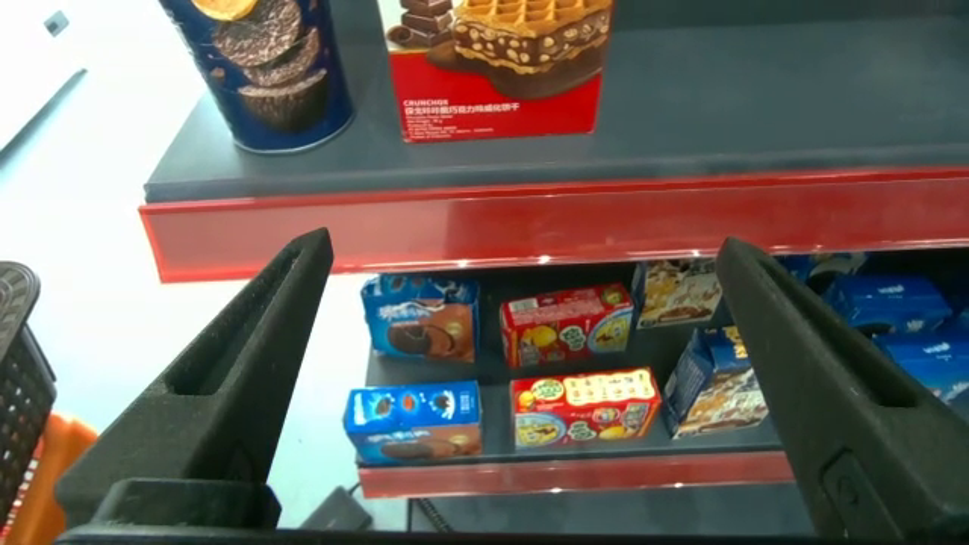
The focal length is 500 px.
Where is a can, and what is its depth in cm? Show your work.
Pixel: (261, 43)
Endpoints: (207, 80), (336, 51)
Apparent size = sqrt((336 - 207)**2 + (80 - 51)**2) = 132 px
Real size ~ 6.1 cm
Depth = focal length * real size / apparent size = 500 * 6.1 / 132 = 23.1 cm
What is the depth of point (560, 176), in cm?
23.8
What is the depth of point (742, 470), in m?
0.563
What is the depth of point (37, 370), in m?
0.304
